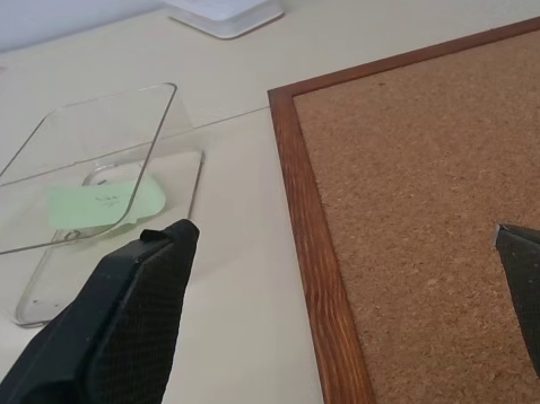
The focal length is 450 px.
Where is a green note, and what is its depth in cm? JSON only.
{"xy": [77, 207], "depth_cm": 28.8}
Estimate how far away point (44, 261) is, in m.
0.214
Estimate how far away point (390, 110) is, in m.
0.296
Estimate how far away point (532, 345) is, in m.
0.086
